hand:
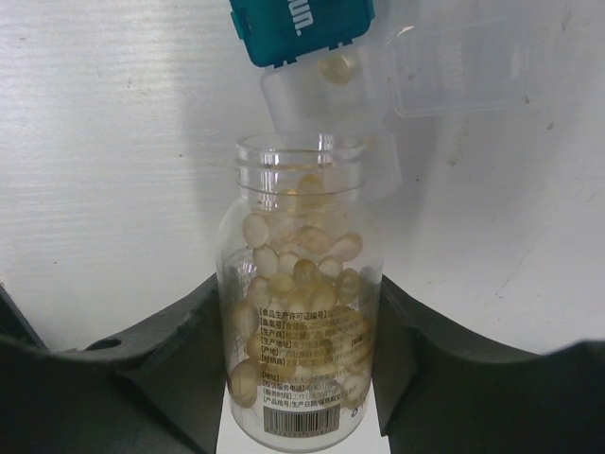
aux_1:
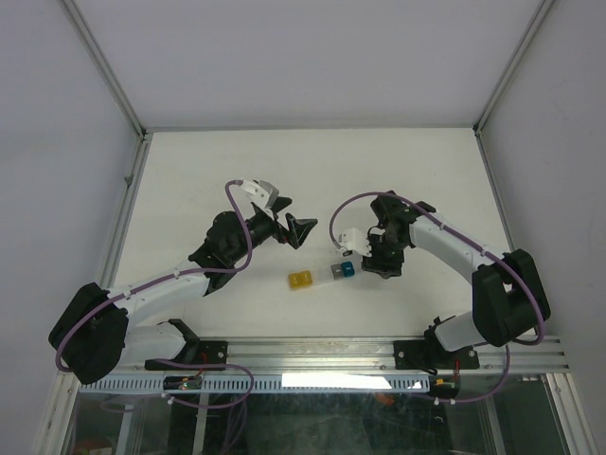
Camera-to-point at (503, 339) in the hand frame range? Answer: around 22.2cm
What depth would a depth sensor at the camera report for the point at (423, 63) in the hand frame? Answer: around 13.5cm
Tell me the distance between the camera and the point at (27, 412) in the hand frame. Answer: around 4.1cm
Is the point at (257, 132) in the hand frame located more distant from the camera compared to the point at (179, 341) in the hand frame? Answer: yes
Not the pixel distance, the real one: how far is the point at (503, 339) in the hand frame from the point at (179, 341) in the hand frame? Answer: around 21.0cm
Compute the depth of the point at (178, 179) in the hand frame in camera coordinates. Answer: around 16.3cm
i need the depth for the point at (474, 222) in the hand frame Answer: around 17.4cm
